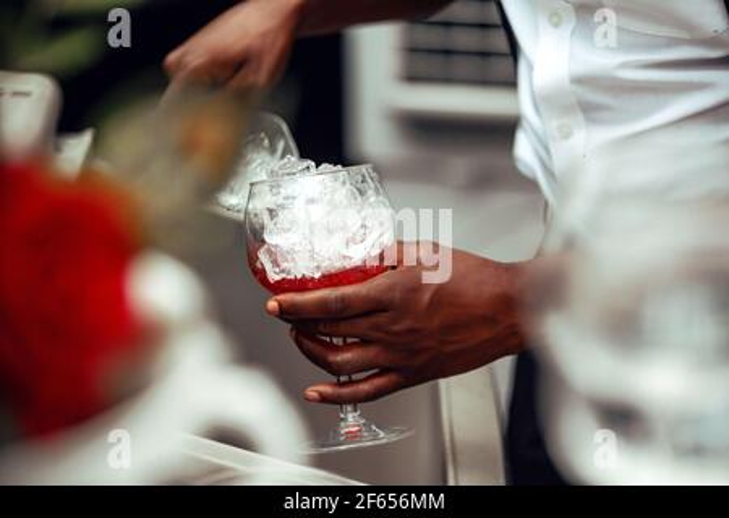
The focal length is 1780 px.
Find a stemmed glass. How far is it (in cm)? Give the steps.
Location: (324, 256)
Edges: (308, 175), (357, 447)
Span in the image = √((357 - 308)² + (447 - 175)²) = 276 px
True span ≈ 19.0 cm
Distance from the camera = focal length × true span / span in the image = 1780 × 19.0 / 276 = 122.5 cm
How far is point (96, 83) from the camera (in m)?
1.278
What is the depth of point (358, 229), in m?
1.224
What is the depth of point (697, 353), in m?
1.262
